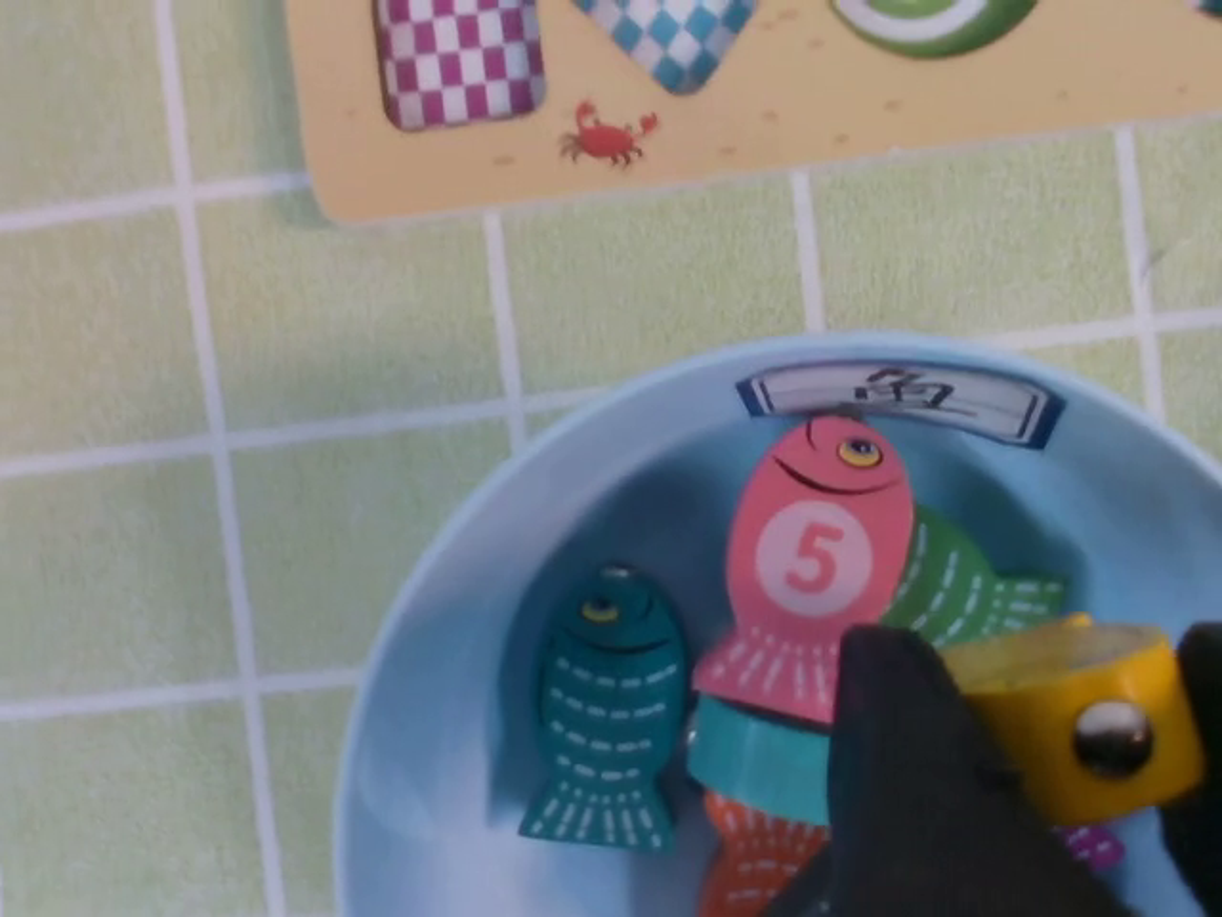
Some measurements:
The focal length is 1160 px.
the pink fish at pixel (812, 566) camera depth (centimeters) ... 15.2
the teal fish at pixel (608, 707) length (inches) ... 1.6
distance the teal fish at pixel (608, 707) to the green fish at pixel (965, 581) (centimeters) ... 5.3
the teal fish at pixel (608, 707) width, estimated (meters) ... 0.021
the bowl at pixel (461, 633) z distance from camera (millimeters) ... 155
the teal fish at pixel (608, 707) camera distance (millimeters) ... 165
